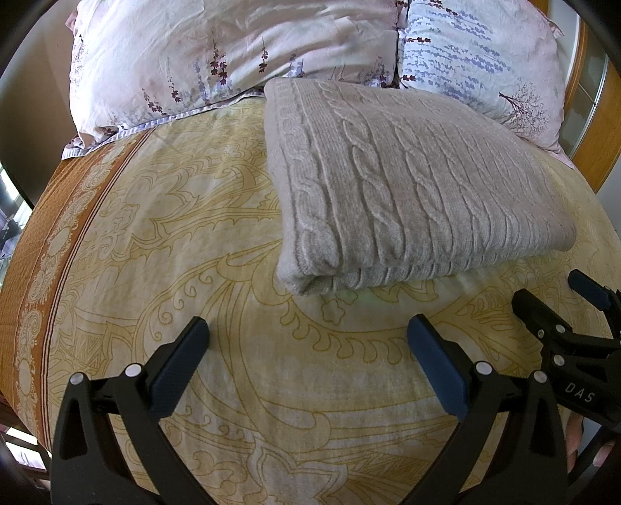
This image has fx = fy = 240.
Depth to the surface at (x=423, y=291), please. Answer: 0.120 meters.
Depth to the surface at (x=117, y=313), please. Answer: 0.111 meters.
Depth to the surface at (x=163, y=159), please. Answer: 0.199 meters.
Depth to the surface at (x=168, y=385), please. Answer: 0.064 meters.
